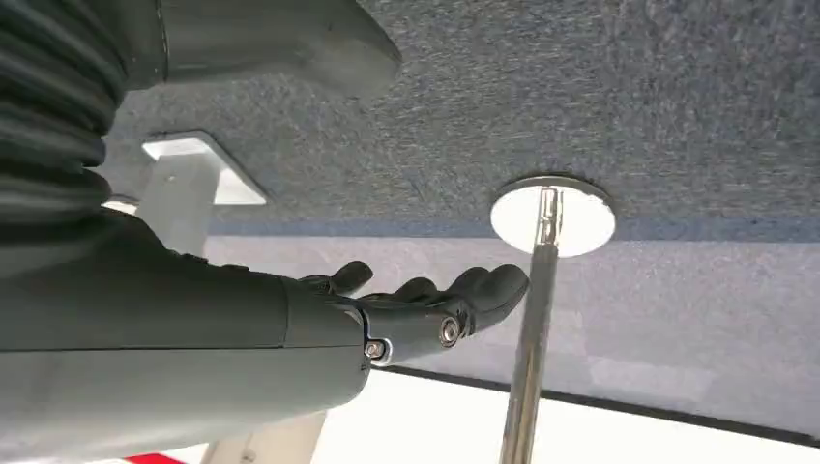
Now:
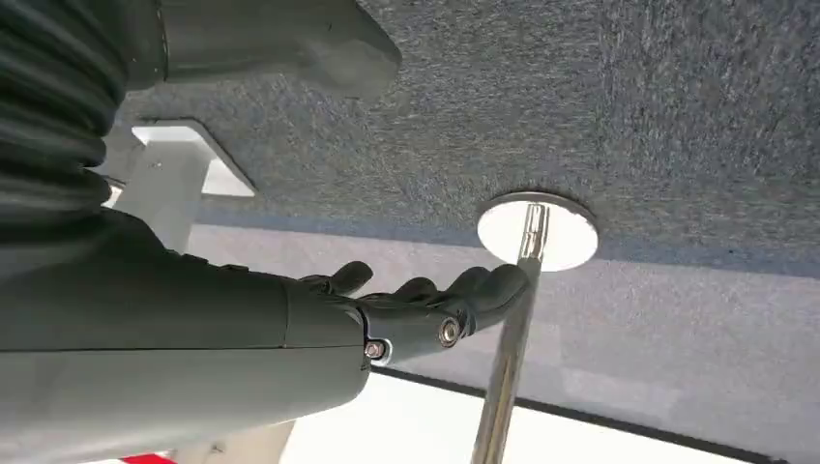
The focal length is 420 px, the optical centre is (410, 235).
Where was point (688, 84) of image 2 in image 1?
[698, 50]
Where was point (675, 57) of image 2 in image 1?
[682, 22]
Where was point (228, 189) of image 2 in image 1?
[240, 198]
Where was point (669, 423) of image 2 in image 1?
[702, 407]
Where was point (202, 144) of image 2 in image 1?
[211, 155]
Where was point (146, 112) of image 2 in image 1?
[155, 128]
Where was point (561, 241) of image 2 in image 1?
[577, 224]
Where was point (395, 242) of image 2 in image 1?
[409, 239]
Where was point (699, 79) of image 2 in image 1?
[709, 44]
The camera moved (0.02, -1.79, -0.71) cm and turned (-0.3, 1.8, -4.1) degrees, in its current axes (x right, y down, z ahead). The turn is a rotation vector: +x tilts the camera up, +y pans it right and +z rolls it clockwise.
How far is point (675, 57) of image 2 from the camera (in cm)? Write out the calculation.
In image 1: (682, 22)
Lens distortion: small
With the camera's turn undone = (682, 22) rotated by (0.3, -1.8, 4.1) degrees = (679, 43)
Shift in y = 43 - 57 = -14 px
Pixels from centre = 43 - 235 = -192 px
Depth = (focal length × move down - pixels from centre × move ahead) / shift = (420 × (-1.79) - (-192) × (-0.71)) / (-14) = (-751.8 - 136.32) / (-14) = -888.12 / (-14) = 63.4 cm
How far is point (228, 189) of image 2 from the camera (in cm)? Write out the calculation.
In image 1: (240, 198)
Lens distortion: small
With the camera's turn undone = (240, 198) rotated by (0.3, -1.8, 4.1) degrees = (228, 183)
Shift in y = 183 - 189 = -6 px, too small to triangulate
Depth by eye ≈ 130.3 cm
